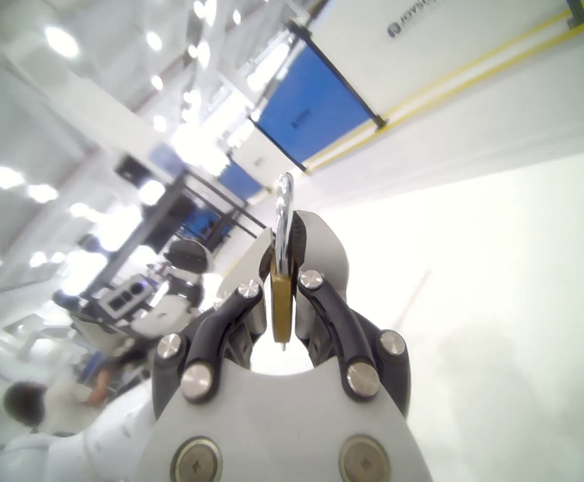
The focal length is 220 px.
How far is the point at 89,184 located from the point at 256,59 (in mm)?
4686

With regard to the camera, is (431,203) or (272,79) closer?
(431,203)

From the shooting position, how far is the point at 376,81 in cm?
188.8

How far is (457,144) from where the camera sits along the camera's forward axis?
124.5cm

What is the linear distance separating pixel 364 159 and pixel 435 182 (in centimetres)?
95.0

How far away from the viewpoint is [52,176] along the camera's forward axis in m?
3.774

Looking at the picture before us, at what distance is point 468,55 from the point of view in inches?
56.38

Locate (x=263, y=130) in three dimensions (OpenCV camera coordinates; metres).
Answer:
(-0.360, -1.400, 3.103)

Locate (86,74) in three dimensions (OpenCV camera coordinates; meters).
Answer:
(-3.040, -2.332, 3.047)

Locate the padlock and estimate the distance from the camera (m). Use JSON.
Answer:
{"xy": [281, 301], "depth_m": 0.102}

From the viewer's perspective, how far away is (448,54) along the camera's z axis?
4.853 feet

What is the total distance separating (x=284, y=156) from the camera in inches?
132.18

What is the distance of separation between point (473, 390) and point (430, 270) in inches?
5.54

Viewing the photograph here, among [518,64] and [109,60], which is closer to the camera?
[518,64]

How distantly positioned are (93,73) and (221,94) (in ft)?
8.733

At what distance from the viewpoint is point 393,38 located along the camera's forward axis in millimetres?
1558

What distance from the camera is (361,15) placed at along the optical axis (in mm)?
1523

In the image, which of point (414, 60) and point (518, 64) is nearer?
point (518, 64)
